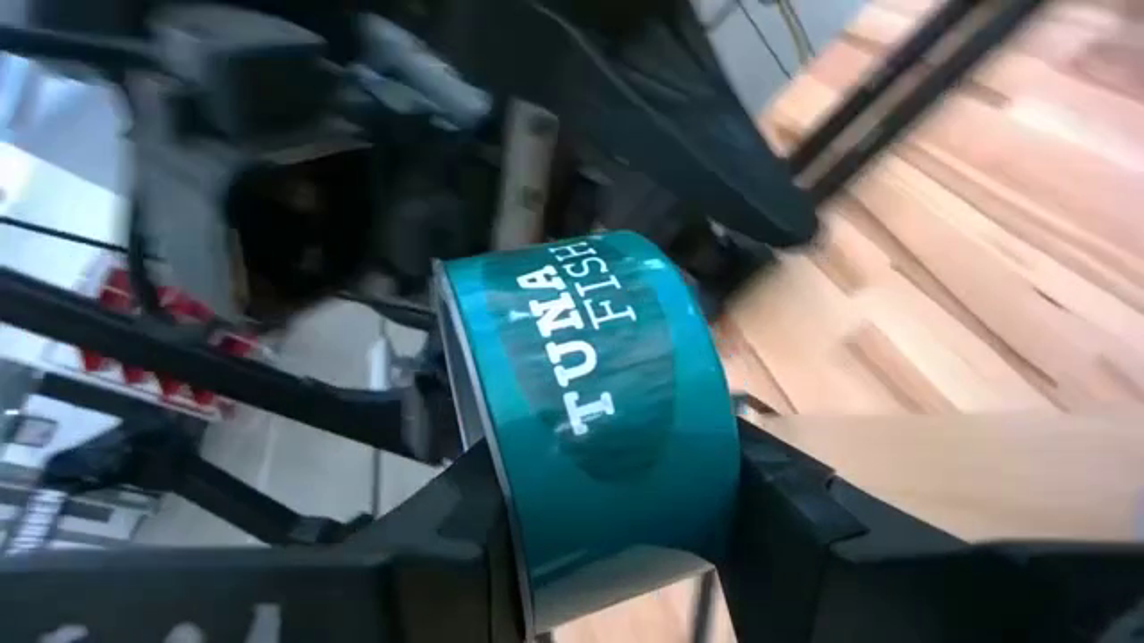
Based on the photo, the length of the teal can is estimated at 55 mm.
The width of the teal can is 35 mm.
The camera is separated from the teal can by 80 mm.
